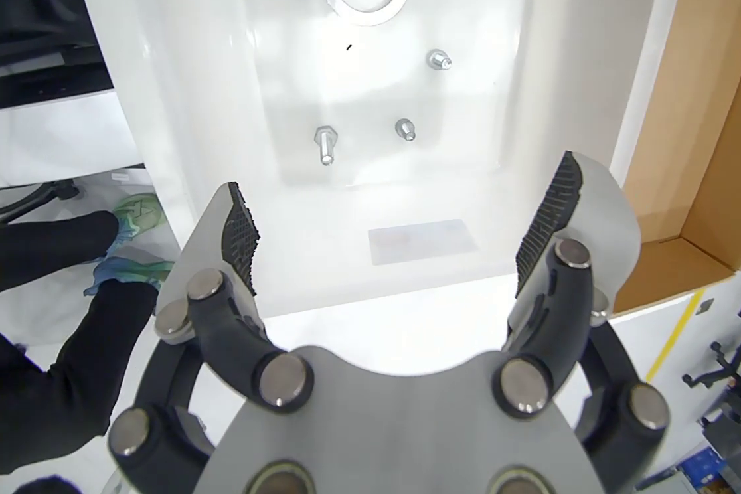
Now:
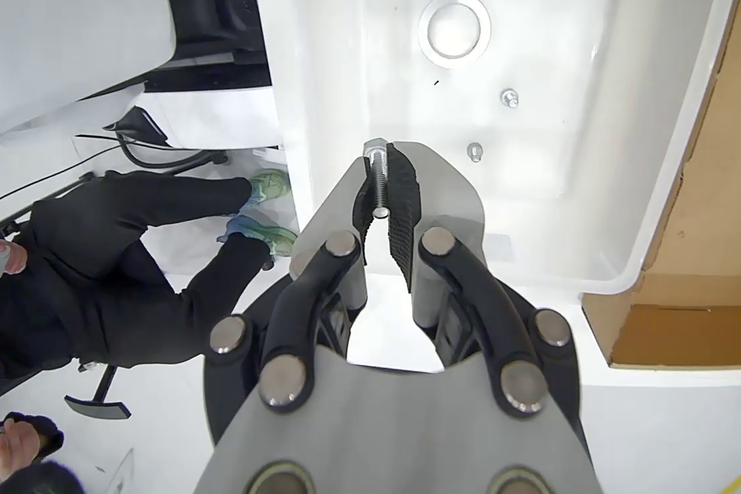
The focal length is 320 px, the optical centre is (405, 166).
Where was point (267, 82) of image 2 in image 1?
[109, 84]
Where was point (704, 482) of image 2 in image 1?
hidden
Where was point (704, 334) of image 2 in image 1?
[638, 274]
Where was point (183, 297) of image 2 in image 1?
[54, 375]
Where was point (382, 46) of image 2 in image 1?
[268, 1]
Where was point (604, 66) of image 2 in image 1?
[532, 18]
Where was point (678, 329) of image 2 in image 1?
hidden
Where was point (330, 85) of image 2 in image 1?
[198, 61]
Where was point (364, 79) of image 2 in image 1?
[249, 49]
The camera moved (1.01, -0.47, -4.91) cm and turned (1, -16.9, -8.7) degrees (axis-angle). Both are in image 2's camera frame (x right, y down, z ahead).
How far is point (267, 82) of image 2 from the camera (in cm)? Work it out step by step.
In image 1: (109, 84)
Lens distortion: small
Without the rotation = (109, 84) rotated by (-1, 16.9, 8.7) degrees = (262, 75)
Parallax in y = 75 - 82 = -7 px, too small to triangulate
Depth by eye: about 64.4 cm
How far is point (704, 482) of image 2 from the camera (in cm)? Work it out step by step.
In image 1: hidden, so can't triangulate
Depth by eye: about 126.0 cm
